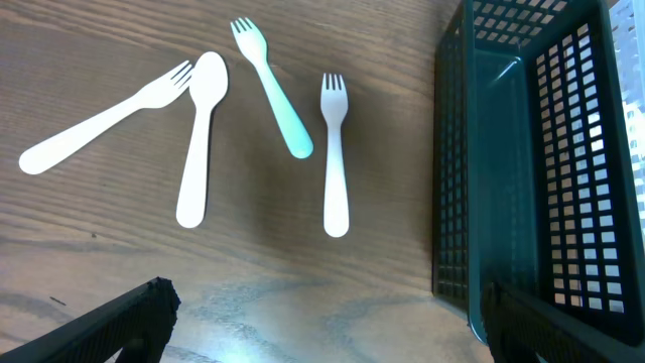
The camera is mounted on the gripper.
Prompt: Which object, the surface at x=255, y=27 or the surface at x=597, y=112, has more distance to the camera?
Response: The surface at x=255, y=27

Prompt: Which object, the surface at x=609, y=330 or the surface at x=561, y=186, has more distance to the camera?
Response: The surface at x=561, y=186

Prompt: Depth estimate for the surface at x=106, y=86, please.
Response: 29.5 cm

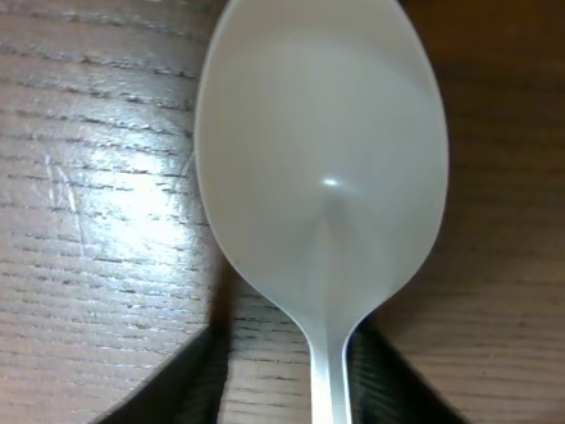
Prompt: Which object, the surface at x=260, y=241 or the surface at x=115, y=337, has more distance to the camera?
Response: The surface at x=115, y=337

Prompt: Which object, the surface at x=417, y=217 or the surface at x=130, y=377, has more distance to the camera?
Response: The surface at x=130, y=377

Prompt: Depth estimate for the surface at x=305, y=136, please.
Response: 6.8 cm

